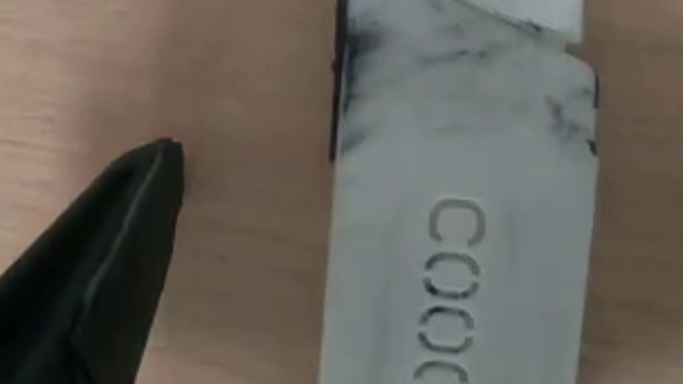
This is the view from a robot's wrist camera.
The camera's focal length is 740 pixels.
which is deeper the surface at (275, 371) or the surface at (439, 306)
Return JSON. Answer: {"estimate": "surface at (275, 371)"}
Length of the straight line joining the surface at (454, 37) and the surface at (241, 19) (cm)? Return JSON. Answer: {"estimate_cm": 4.4}
Find the distance between the surface at (454, 37) and the camera. I need it in cm. Return JSON. Answer: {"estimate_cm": 11.9}
depth of the surface at (257, 88)
I need it in cm. Return JSON. Answer: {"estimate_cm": 14.2}
